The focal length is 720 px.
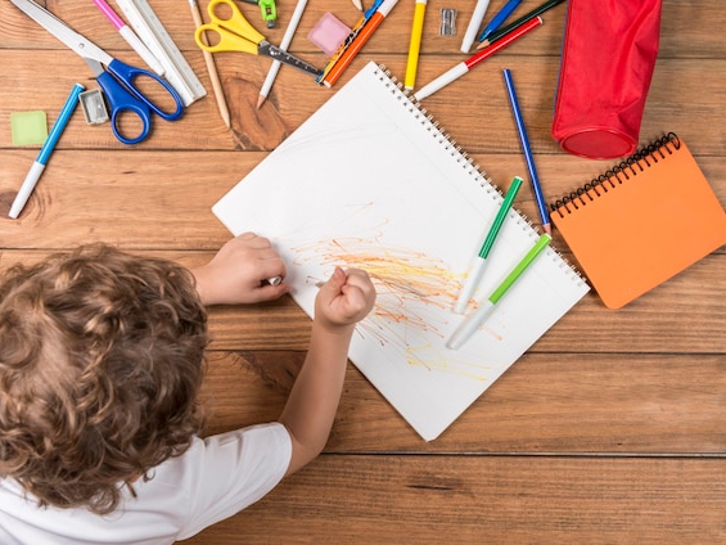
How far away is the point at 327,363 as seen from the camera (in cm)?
69

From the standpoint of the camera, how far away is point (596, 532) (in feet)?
2.51

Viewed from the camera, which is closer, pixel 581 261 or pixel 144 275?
pixel 144 275

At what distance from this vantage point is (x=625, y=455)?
0.77 meters

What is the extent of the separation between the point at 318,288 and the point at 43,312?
31cm

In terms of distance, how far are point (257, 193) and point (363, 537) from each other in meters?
0.38

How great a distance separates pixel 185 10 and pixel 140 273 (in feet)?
1.22

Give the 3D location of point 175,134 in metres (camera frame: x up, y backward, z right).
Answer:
(0.15, -0.77, -0.20)

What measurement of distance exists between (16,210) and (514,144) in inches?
21.0

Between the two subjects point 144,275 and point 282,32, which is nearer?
point 144,275

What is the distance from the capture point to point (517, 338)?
0.75m

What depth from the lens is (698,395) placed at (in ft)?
2.52

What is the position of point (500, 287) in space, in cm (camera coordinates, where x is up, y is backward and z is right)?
(-2, -74, 14)

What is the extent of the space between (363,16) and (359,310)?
0.34 meters

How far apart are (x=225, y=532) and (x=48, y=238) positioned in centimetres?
36

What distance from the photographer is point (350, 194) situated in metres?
0.75

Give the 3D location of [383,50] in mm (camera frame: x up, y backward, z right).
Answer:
(240, -777, 22)

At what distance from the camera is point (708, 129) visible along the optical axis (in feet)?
2.55

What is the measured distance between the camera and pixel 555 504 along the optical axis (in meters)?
0.77

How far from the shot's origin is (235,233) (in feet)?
2.47
